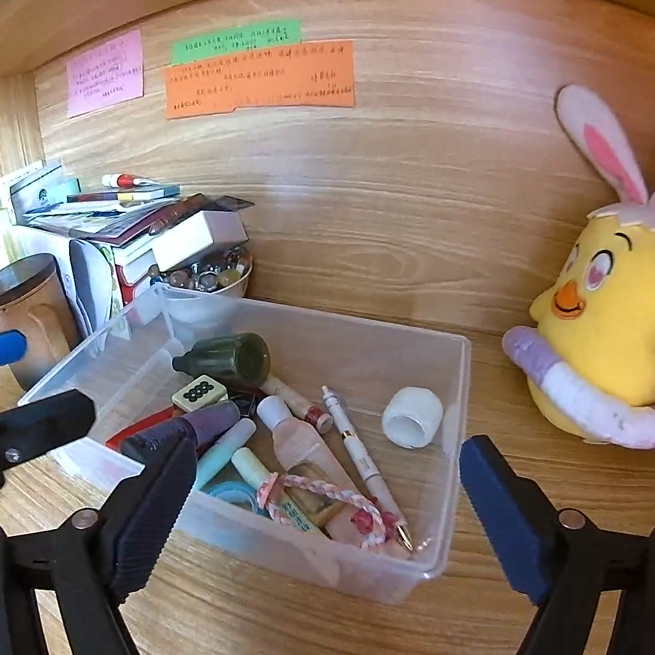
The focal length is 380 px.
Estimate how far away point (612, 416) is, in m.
0.175
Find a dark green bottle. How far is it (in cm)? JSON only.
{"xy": [228, 358], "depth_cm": 26.5}
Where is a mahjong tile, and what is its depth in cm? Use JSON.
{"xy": [200, 394], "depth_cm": 26.0}
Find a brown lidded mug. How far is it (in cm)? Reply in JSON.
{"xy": [25, 315], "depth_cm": 25.7}
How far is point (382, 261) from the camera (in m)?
0.371
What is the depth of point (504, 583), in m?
0.172
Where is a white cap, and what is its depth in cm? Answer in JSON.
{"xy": [412, 417], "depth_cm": 24.0}
